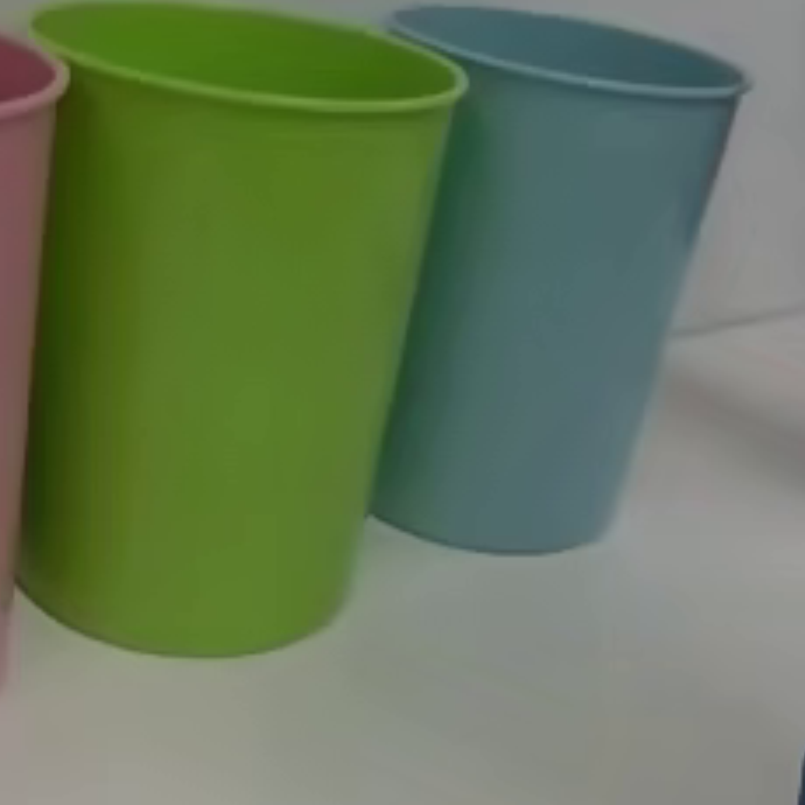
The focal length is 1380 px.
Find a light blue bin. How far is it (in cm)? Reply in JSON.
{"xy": [572, 197], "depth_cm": 55.6}
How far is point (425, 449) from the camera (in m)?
0.620
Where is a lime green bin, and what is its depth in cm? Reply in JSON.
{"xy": [229, 257], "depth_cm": 46.4}
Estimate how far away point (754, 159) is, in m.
0.896
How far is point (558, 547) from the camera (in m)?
0.645
